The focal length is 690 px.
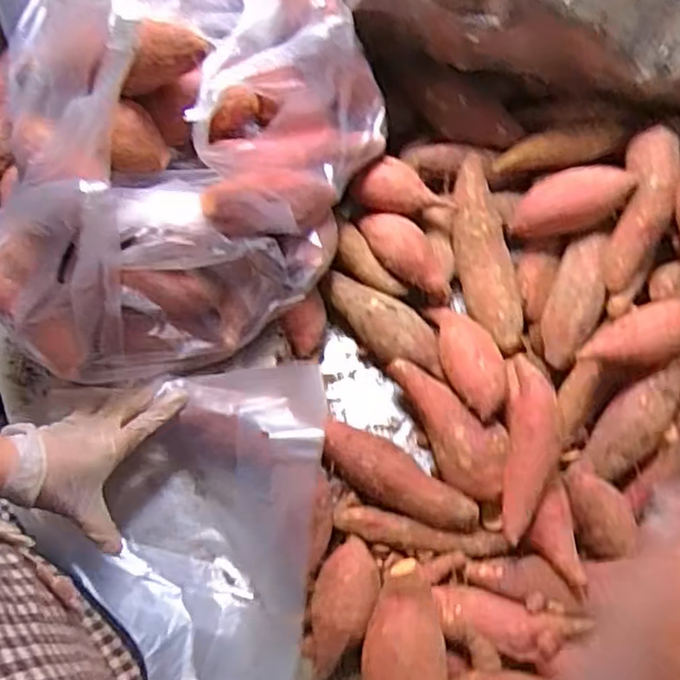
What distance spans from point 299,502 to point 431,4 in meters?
0.446

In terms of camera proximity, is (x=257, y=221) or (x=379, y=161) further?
(x=379, y=161)

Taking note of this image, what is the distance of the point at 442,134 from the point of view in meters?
0.737

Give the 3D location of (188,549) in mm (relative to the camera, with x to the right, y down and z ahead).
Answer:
(-140, 193, 629)

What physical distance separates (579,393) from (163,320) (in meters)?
0.389

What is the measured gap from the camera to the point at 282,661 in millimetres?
584

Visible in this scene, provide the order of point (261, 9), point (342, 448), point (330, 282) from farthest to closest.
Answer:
point (330, 282) > point (342, 448) > point (261, 9)

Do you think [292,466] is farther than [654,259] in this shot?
No

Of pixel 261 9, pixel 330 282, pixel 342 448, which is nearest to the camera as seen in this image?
pixel 261 9

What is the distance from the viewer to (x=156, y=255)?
59.0 cm

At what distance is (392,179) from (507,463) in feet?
0.981

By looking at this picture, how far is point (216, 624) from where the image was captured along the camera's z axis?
1.985 ft

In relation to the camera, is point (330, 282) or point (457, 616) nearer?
point (457, 616)

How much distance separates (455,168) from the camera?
27.75 inches

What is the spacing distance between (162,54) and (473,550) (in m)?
0.491

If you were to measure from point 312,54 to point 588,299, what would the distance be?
32.7cm

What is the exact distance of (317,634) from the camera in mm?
562

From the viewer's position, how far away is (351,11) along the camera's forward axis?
2.081 feet

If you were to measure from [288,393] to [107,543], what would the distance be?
0.649 feet

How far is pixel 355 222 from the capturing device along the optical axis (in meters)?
0.708

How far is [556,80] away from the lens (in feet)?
2.166

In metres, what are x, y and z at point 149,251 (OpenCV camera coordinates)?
(-0.161, -0.075, 0.586)

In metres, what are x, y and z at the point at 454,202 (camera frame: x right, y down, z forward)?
(0.113, -0.135, 0.690)
